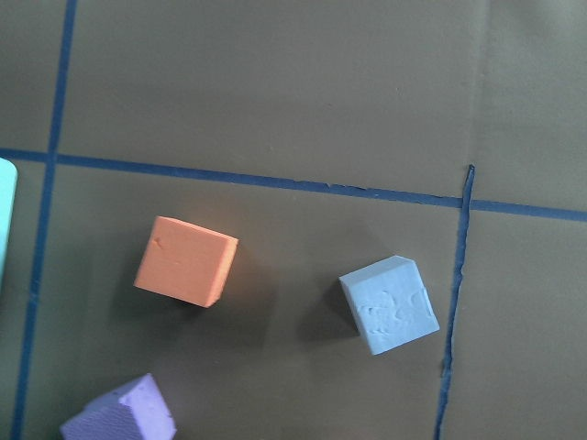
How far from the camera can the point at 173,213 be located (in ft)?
1.337

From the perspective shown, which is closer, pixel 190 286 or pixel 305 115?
pixel 190 286

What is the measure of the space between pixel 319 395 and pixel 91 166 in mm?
309

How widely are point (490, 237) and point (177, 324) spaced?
1.025ft

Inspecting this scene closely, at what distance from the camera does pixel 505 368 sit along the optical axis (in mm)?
412

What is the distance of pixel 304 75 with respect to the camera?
41.1 cm

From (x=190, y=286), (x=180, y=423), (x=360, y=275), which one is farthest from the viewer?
(x=180, y=423)

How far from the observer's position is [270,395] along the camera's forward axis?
16.02 inches

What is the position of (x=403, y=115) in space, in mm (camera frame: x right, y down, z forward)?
(106, -103, 413)

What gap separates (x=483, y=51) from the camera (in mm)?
416

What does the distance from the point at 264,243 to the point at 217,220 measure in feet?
0.164

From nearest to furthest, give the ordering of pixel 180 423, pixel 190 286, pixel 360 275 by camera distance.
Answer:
1. pixel 190 286
2. pixel 360 275
3. pixel 180 423

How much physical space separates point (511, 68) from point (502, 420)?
34.3cm

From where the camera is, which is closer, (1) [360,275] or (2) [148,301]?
(1) [360,275]

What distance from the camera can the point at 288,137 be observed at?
16.17 inches

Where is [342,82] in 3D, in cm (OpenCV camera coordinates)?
(4.7, -13.6, 41.2)

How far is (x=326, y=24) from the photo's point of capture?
1.352ft

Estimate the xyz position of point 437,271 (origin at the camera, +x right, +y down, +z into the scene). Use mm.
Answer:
(138, 48, 413)

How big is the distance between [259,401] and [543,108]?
0.396 metres

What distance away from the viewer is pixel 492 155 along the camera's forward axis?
16.33 inches

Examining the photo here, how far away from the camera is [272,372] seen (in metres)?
0.407

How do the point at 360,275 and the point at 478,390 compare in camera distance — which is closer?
the point at 360,275

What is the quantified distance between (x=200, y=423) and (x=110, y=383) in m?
0.093
